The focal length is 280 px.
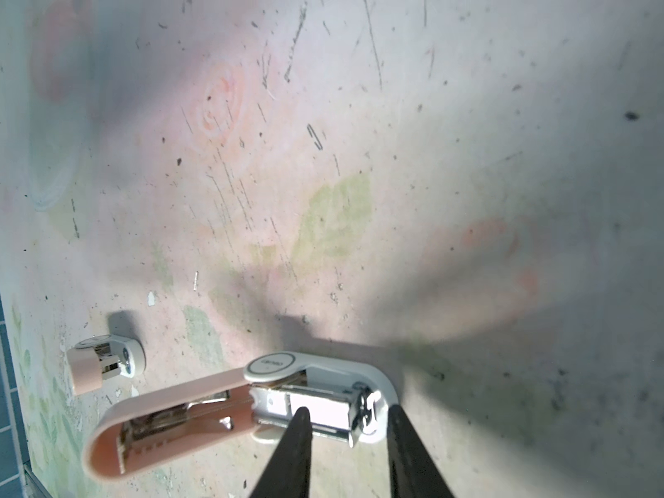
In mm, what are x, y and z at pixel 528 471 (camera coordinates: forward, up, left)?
(83, -66, -62)

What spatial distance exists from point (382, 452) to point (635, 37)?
0.144 meters

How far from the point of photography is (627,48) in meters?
0.066

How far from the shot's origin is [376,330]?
11.0 centimetres

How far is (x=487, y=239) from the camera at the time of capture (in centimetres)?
8.6

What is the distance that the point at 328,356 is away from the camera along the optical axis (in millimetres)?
125

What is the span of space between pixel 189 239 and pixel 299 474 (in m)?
0.147

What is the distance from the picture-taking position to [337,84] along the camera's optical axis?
112 mm

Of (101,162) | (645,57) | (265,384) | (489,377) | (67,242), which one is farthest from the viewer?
(67,242)

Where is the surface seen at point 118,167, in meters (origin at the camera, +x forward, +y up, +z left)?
(0.224, 0.057, 0.162)

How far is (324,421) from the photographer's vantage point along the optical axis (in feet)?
0.324

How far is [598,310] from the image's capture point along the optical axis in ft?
0.236

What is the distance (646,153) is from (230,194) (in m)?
0.156

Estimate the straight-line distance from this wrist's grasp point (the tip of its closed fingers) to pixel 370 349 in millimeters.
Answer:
28

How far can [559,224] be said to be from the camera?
76mm

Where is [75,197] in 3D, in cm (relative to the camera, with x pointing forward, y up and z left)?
(27.9, 4.5, 24.1)

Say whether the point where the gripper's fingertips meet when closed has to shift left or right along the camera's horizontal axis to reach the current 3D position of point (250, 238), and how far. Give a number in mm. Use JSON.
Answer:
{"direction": "left", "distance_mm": 45}

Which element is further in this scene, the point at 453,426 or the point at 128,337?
the point at 128,337

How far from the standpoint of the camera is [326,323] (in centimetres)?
12.4

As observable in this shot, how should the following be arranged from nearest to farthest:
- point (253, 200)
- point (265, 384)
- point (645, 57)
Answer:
1. point (645, 57)
2. point (265, 384)
3. point (253, 200)

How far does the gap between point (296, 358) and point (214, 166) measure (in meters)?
0.106

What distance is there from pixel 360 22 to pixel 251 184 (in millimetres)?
80

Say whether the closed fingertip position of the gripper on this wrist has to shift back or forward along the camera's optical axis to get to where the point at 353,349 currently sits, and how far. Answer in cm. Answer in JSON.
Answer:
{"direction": "forward", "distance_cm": 2.5}

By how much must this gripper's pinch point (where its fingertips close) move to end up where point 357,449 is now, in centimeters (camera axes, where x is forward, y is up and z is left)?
(2.7, -2.8, -0.8)

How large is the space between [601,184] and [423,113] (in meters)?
0.053

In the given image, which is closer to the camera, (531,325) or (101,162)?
(531,325)

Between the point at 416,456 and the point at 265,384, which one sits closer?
the point at 416,456
